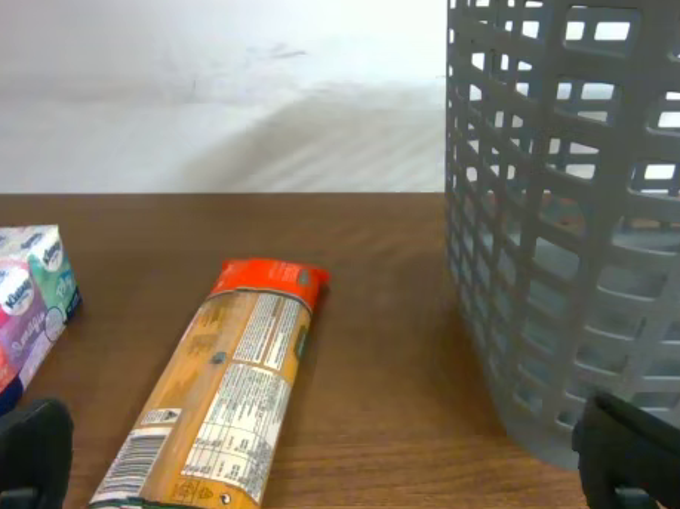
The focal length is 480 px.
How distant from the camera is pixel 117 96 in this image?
1.871 ft

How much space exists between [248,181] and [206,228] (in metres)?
0.11

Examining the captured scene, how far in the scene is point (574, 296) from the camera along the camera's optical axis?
0.20 m

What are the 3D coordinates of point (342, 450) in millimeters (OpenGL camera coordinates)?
(2, -118, -289)

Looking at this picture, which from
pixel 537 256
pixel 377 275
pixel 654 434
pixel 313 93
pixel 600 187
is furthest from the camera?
pixel 313 93

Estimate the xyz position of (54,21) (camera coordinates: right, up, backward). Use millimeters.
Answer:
(-315, 258, -529)

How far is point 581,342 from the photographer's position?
0.704 ft

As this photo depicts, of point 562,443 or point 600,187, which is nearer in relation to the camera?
point 600,187

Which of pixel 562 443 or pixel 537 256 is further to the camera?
pixel 562 443

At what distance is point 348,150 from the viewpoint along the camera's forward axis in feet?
1.99

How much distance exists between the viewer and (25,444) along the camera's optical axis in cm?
7.6

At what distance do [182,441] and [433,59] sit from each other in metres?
0.48

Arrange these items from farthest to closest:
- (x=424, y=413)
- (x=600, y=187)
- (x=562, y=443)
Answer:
(x=424, y=413) → (x=562, y=443) → (x=600, y=187)

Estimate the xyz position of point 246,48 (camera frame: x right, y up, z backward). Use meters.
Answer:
(-0.106, 0.234, -0.545)

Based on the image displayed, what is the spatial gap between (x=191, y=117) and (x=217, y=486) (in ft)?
1.52

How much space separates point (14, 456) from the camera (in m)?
0.07

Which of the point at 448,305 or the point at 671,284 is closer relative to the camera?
the point at 671,284

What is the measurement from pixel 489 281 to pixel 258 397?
0.15 meters

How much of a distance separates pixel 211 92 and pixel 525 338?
470mm

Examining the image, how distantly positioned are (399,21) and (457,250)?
0.31m

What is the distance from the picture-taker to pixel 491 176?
24.9cm

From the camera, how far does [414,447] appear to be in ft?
0.96

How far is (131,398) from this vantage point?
1.063 ft
